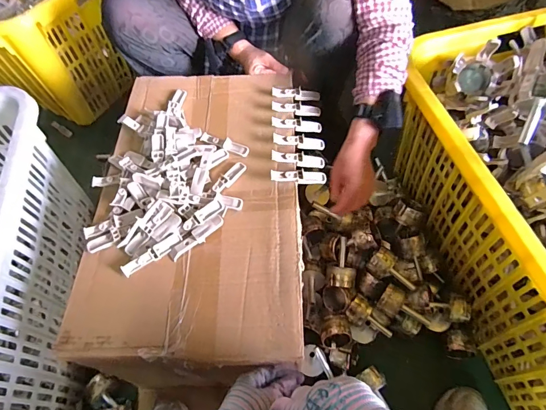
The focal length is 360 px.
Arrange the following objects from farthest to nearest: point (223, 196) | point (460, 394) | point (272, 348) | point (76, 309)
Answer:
point (460, 394) → point (223, 196) → point (76, 309) → point (272, 348)

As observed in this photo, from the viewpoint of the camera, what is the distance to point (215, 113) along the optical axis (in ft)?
2.545

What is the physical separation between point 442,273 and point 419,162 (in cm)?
27.9

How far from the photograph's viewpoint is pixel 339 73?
49.22 inches

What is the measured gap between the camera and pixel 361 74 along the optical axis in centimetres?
69.2

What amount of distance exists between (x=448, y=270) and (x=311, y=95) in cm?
51.5

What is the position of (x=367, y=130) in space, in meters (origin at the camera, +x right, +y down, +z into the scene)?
(0.181, -0.142, 0.681)

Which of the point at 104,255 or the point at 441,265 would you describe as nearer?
the point at 104,255

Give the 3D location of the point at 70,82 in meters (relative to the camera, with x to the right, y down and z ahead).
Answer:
(-0.664, -0.402, 1.168)

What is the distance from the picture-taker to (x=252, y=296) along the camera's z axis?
21.51 inches

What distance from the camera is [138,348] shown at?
0.515 m

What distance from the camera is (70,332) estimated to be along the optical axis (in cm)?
53.6

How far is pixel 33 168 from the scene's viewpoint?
2.457 ft

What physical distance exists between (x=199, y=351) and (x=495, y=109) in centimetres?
64.5

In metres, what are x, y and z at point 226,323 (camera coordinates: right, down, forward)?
(-0.068, 0.174, 0.524)

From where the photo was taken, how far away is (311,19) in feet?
2.232

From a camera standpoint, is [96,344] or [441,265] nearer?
[96,344]

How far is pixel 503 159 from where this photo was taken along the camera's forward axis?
2.048ft

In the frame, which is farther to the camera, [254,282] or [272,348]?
[254,282]

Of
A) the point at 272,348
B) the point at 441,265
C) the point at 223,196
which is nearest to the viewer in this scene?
the point at 272,348

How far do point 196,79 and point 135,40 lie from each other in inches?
6.31

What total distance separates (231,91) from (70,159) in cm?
80.1

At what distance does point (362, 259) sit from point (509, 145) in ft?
1.197
